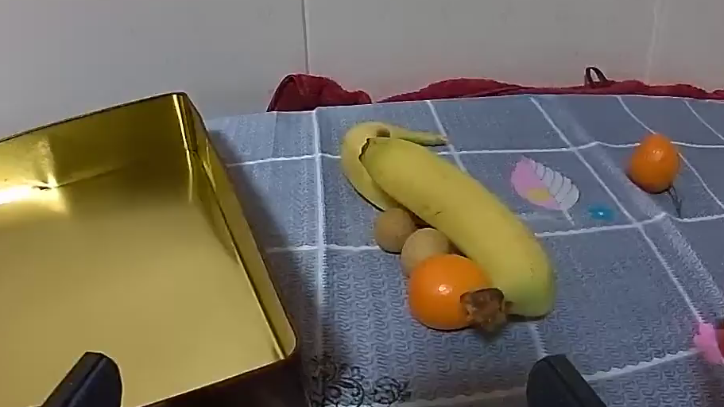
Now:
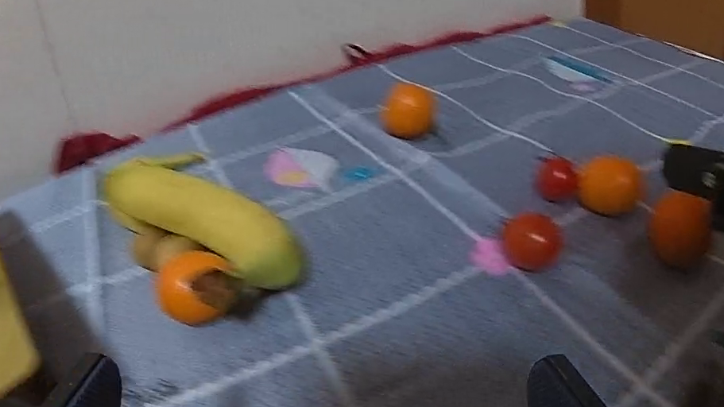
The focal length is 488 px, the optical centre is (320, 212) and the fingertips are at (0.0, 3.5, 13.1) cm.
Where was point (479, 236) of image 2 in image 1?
[702, 318]
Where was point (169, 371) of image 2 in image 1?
[402, 372]
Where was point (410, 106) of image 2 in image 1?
[657, 159]
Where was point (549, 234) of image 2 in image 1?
out of view
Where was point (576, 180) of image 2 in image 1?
out of view
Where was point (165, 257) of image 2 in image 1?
[424, 250]
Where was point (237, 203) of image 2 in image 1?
[500, 213]
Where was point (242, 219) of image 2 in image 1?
[505, 232]
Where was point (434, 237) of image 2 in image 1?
[663, 305]
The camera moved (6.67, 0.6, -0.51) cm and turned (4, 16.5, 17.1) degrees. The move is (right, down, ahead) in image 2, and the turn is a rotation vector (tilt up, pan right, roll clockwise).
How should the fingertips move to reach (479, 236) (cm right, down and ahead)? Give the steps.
In image 1: (702, 318)
Lens distortion: too large to triangulate
Depth by eye ≈ 25.7 cm
Right of the camera ≈ 8.7 cm
Down from the camera ≈ 1.3 cm
From the fingertips = (right, down, depth) - fingertips = (8.7, 1.3, 25.7) - (0.0, 3.5, 13.1) = (8.7, -2.2, 12.6) cm
Would closing now pinch that exact spot? no
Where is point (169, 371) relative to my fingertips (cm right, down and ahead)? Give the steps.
In image 1: (402, 372)
Lens distortion: too large to triangulate
Depth by eye ≈ 20.5 cm
Right of the camera ≈ -6.8 cm
Down from the camera ≈ 7.2 cm
From the fingertips = (right, down, depth) - fingertips = (-6.8, 7.2, 20.5) - (0.0, 3.5, 13.1) = (-6.8, 3.7, 7.4) cm
Would closing now pinch that exact spot? no
